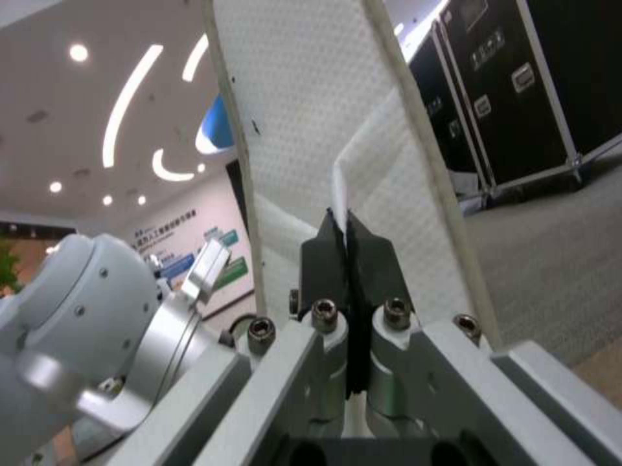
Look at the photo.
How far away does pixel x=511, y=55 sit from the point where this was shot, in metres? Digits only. 2.302
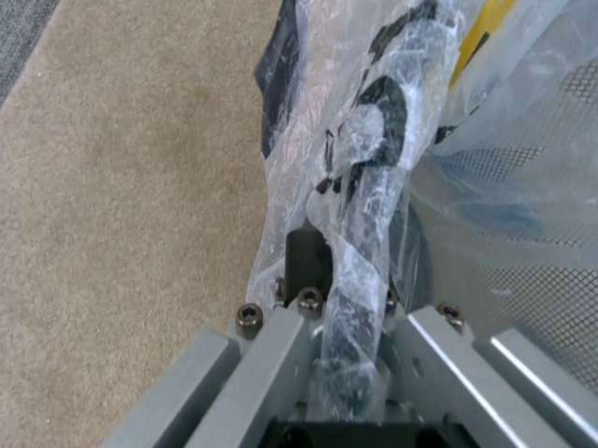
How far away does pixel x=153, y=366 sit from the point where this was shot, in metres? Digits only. 0.363
